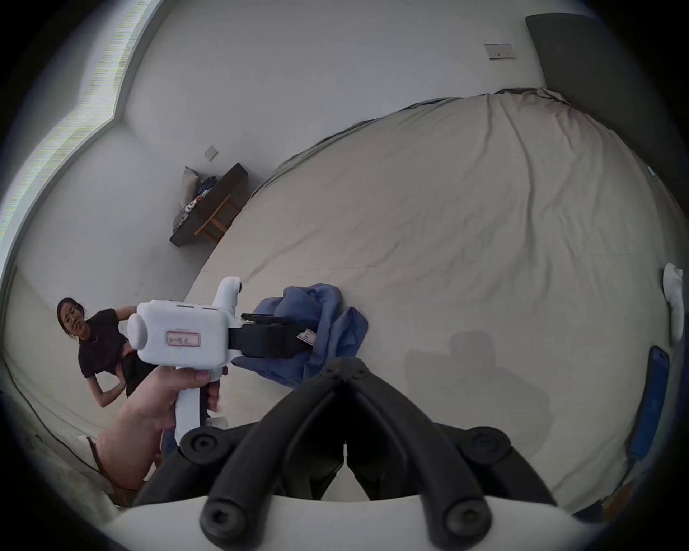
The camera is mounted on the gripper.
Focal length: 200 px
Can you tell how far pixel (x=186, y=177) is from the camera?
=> Looks like 141.5 centimeters.
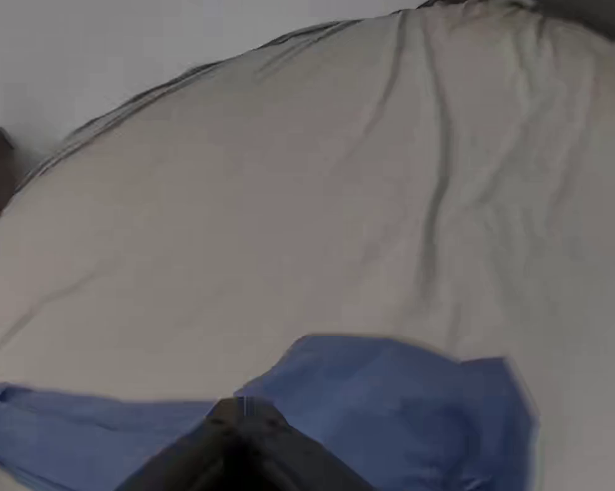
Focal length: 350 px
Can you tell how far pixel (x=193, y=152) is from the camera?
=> Looks like 66.7 centimeters.
